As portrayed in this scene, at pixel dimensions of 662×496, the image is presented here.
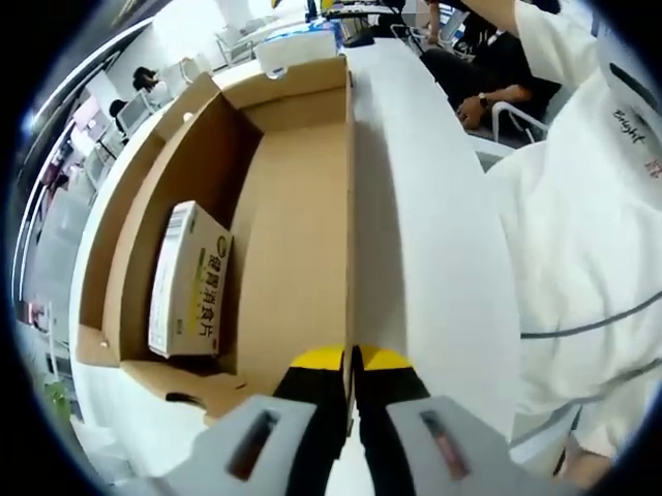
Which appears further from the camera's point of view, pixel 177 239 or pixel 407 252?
pixel 407 252

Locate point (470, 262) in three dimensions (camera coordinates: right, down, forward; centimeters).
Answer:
(10.7, 1.0, 16.5)

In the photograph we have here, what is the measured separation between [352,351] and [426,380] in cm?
8.4

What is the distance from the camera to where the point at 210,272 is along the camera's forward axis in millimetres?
160

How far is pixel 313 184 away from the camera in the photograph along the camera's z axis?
0.207 meters

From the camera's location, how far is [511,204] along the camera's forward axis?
0.177m

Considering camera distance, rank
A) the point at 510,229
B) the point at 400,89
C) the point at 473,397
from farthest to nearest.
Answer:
the point at 400,89
the point at 510,229
the point at 473,397

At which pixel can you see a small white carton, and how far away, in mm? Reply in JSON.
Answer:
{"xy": [189, 281], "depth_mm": 133}

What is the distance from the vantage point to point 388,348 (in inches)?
5.85

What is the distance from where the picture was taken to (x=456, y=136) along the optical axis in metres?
0.222

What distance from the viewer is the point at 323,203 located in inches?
7.75

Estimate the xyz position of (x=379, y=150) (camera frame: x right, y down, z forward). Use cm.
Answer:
(3.8, -11.1, 22.2)

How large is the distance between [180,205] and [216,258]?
0.058 meters

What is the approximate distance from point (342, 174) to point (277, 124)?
0.125 meters

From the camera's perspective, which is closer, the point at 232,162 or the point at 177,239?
the point at 177,239

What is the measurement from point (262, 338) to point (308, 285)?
59mm

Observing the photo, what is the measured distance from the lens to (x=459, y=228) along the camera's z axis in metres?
0.177

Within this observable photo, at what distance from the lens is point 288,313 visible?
0.163 meters
